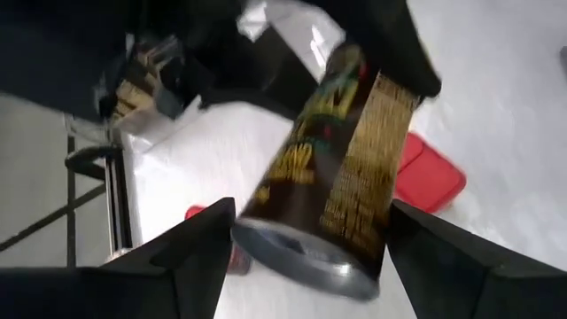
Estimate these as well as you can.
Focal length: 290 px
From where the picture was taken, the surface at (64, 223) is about 71.7 in away.
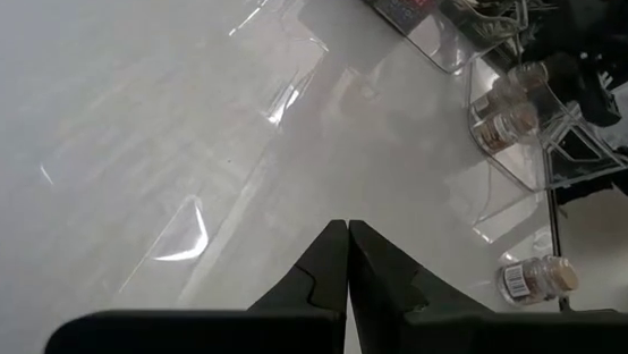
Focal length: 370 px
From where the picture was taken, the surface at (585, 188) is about 27.9 in away.
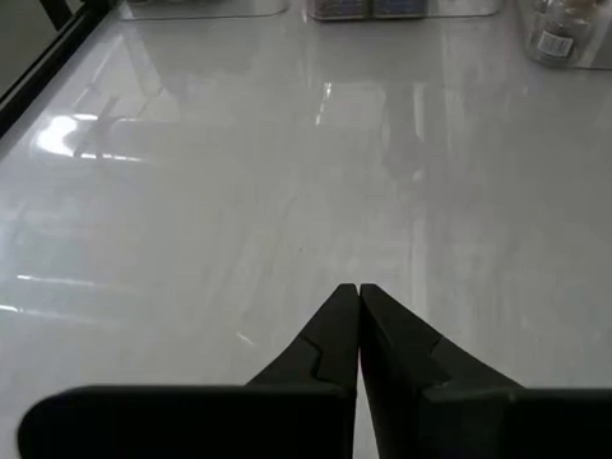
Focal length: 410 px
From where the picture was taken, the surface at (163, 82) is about 17.6 in away.
